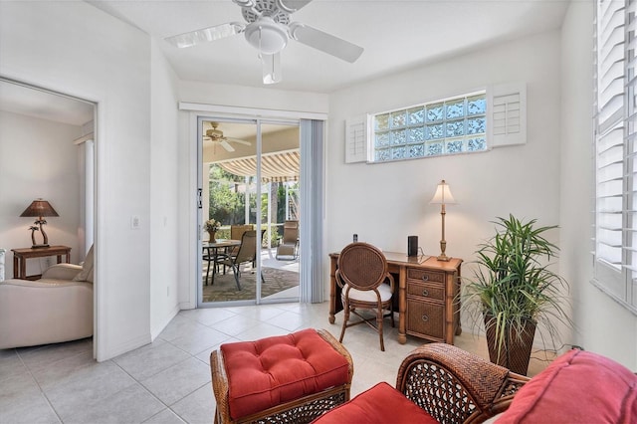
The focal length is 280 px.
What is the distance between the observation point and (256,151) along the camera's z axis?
3.77 m

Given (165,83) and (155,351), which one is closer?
(155,351)

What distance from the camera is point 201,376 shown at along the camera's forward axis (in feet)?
6.75

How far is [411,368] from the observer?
1237mm

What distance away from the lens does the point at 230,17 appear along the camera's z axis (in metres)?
2.31

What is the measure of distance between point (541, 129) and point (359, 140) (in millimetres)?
1801

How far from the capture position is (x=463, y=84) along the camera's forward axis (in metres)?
2.88

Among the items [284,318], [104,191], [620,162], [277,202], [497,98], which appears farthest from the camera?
[277,202]

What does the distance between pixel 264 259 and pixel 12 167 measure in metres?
2.68

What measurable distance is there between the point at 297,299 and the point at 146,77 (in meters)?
3.00

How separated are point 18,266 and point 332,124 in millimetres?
3647

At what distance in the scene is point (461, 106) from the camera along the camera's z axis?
9.63 ft

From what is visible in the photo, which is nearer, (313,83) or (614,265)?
(614,265)

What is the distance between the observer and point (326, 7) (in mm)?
2207

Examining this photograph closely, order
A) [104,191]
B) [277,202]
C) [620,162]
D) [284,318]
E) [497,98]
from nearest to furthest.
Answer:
[620,162] < [104,191] < [497,98] < [284,318] < [277,202]

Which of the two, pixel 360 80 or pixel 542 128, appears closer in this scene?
pixel 542 128

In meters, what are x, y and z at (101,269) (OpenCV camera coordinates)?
(-1.74, 0.46, 2.25)

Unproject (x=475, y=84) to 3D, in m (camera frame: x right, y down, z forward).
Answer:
(1.56, -1.27, 2.81)

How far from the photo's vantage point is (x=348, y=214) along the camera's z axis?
12.0 ft

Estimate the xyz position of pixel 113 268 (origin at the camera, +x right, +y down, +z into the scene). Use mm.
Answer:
(-1686, 464, 2326)

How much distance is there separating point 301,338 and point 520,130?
2.60 m

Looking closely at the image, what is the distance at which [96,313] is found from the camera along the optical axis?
2270mm

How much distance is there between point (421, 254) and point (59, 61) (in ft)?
11.4
